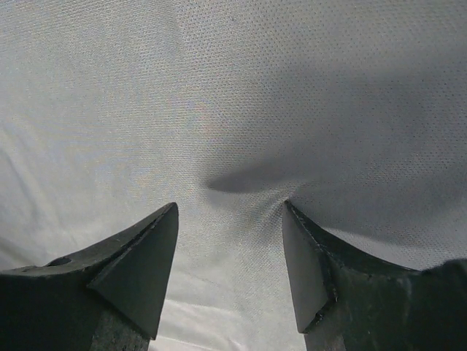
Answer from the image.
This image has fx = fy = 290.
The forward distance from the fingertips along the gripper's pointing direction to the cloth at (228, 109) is 3 cm.
